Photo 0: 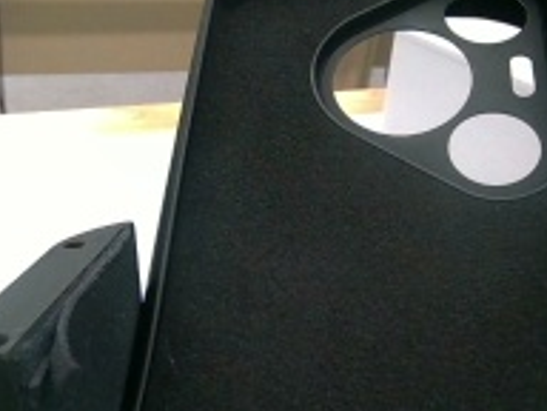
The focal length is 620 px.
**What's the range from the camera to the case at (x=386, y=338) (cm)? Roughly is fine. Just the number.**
9

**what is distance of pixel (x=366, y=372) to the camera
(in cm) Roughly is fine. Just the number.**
9

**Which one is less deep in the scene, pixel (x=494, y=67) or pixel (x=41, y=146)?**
pixel (x=494, y=67)

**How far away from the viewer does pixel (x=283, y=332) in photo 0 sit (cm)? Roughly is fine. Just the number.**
10

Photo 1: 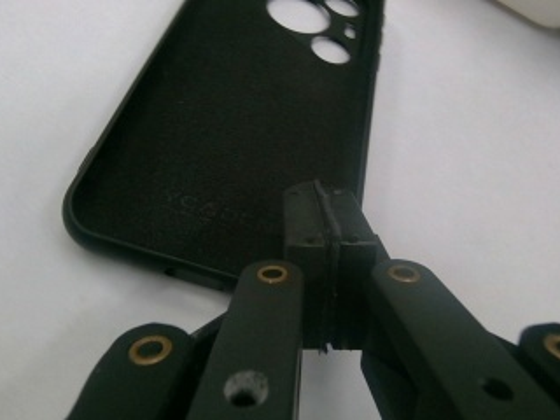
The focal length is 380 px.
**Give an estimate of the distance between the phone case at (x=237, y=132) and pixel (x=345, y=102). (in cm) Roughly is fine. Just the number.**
5

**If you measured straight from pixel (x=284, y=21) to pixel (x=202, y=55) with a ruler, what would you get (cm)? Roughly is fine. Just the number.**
5

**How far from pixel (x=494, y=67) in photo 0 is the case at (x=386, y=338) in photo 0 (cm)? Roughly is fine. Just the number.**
6

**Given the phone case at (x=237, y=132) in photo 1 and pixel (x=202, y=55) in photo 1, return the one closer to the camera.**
phone case at (x=237, y=132) in photo 1

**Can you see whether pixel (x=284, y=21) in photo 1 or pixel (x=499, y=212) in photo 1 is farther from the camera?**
pixel (x=284, y=21) in photo 1

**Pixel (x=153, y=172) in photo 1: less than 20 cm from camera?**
yes

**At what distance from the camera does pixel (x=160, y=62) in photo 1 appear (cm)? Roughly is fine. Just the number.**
13

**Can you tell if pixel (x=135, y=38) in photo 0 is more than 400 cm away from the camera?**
no

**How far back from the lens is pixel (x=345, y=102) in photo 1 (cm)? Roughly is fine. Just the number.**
15

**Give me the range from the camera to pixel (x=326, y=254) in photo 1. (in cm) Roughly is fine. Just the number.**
7

